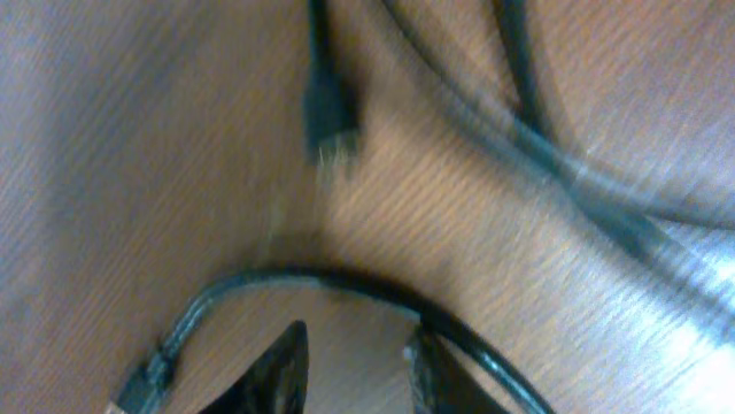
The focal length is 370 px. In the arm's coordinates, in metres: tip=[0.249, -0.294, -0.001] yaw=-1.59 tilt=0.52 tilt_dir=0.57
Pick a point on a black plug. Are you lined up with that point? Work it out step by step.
Black plug: at (330, 113)
Spot straight below the gripper: (375, 329)
Gap right in the image: about -0.013 m
Gap up in the image: about 0.061 m
Image right, in the arm's axes = (cos(yaw), sin(yaw)) = (cos(-1.59), sin(-1.59)) = (-0.019, -1.000)
Image up, in the arm's axes = (-sin(yaw), cos(yaw)) = (1.000, -0.019)
Move = gap right * image right + gap up * image up = -0.013 * (-0.019, -1.000) + 0.061 * (1.000, -0.019) = (0.061, 0.012) m
New position = tip + move = (0.249, -0.294) + (0.061, 0.012) = (0.310, -0.282) m
Length of the move = sqrt(0.061^2 + 0.012^2) = 0.062 m
Lined up (within 0.02 m)? 0.062 >= 0.02, so no
